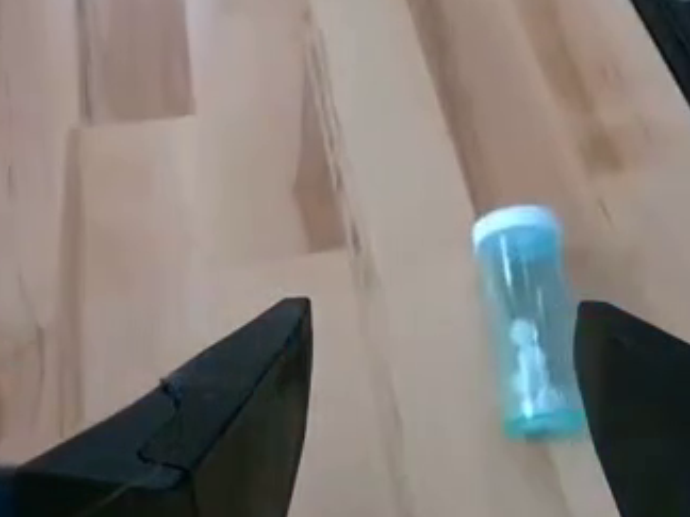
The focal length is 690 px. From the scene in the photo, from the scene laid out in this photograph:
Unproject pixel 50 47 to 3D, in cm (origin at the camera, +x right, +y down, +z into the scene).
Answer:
(-11.1, -8.0, 26.3)

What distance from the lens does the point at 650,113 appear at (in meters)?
0.245

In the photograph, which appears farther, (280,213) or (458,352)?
(280,213)

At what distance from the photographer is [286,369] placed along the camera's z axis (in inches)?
3.37

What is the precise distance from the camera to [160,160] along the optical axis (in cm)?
23.7

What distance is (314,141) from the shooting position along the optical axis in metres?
0.241

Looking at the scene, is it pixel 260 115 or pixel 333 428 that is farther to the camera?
pixel 260 115

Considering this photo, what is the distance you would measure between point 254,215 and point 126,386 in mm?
64

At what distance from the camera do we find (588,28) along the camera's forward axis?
0.266m

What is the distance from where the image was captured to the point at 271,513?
0.276 feet

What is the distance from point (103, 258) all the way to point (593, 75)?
0.187 m

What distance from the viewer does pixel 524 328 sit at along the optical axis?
0.651ft

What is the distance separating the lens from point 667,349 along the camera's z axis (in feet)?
0.275

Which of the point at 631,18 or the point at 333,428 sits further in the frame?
the point at 631,18

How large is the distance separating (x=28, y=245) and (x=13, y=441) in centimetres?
6.1

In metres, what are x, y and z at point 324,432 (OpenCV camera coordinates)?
(-0.005, 0.048, 0.193)

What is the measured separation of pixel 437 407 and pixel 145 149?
0.131 metres

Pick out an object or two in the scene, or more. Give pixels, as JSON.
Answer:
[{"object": "pale green see-through medicine bottle", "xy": [524, 332]}]
